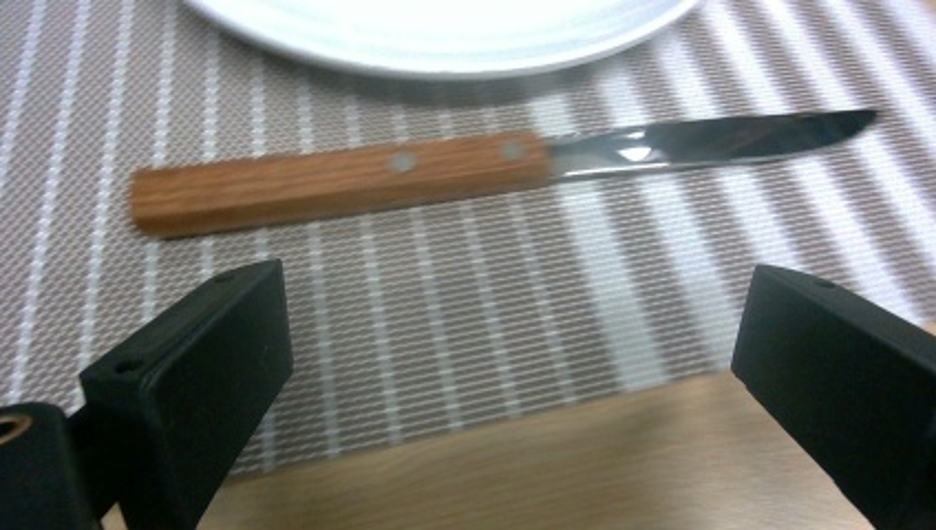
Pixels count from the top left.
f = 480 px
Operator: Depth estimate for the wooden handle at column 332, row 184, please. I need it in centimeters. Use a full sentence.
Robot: In this image, the depth of the wooden handle at column 332, row 184 is roughly 11.3 cm.
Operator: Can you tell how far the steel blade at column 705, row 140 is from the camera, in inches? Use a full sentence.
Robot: The steel blade at column 705, row 140 lies at roughly 5.2 in from the camera.
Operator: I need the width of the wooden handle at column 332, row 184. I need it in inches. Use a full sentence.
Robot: Edge to edge, the wooden handle at column 332, row 184 spans 0.6 in.
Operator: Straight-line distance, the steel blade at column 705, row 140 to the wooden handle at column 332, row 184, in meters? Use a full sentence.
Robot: The distance of the steel blade at column 705, row 140 from the wooden handle at column 332, row 184 is about 0.101 m.
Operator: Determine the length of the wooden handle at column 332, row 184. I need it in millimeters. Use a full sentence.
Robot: The length of the wooden handle at column 332, row 184 is about 98 mm.
